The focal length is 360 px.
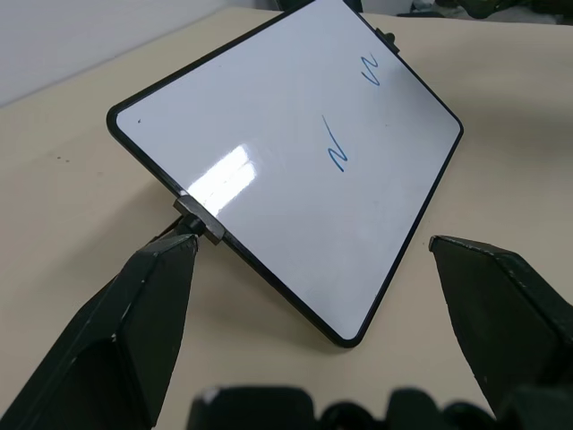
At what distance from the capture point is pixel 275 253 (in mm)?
214

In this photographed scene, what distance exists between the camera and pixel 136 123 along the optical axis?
0.20 m

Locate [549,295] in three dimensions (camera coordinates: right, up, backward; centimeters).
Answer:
(5.0, -1.4, -6.5)

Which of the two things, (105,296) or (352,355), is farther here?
(352,355)

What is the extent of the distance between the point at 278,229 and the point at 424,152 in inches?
6.97

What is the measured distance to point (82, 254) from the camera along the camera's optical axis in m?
0.29

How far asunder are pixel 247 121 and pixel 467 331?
196 mm

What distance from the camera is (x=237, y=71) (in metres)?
0.25

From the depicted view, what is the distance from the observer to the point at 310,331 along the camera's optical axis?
0.23 meters

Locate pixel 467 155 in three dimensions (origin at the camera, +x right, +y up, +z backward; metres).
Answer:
(0.178, 0.063, -0.343)

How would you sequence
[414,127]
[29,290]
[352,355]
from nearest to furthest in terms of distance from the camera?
[352,355]
[29,290]
[414,127]

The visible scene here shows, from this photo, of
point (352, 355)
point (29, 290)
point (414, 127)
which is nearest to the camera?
point (352, 355)

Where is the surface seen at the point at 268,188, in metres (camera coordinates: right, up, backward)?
(-0.012, 0.020, -0.229)

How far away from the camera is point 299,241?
0.23m

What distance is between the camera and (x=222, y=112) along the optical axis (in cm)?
23.3

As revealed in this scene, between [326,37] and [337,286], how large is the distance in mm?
225

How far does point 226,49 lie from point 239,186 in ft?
0.36

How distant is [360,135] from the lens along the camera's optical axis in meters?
0.29

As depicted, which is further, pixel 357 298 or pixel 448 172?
pixel 448 172

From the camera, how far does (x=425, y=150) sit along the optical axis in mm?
322

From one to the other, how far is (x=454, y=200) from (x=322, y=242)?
142 mm

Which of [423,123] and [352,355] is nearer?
[352,355]

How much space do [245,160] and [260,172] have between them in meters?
0.01
